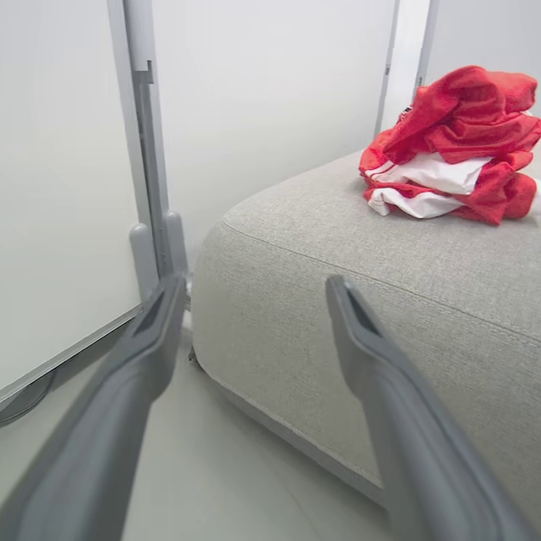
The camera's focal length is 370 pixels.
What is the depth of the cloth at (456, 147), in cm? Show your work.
Physical span ≈ 13.8 cm
Edges: (451, 212), (464, 67)
Apparent span = sqrt((464 - 451)^2 + (212 - 67)^2) = 146 px
Depth = focal length * physical span / apparent span = 370 * 13.8 / 146 = 35.0 cm
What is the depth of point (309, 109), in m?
1.012
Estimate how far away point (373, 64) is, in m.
1.230
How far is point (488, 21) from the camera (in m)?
1.031
